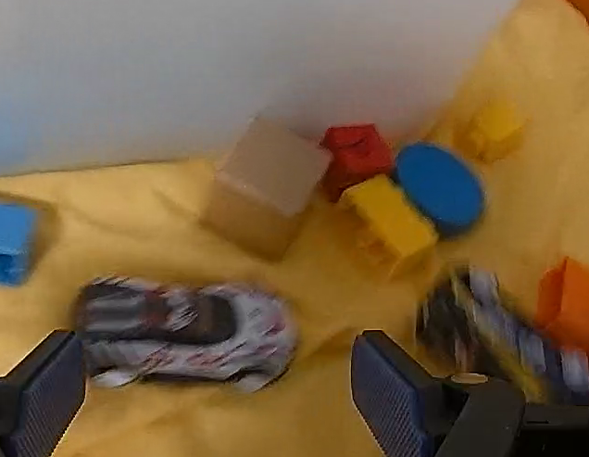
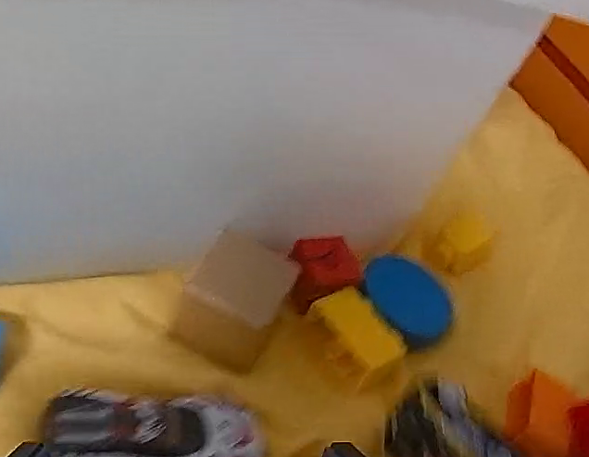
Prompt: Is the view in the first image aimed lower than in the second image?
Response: yes

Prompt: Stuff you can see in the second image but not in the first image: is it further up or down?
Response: up

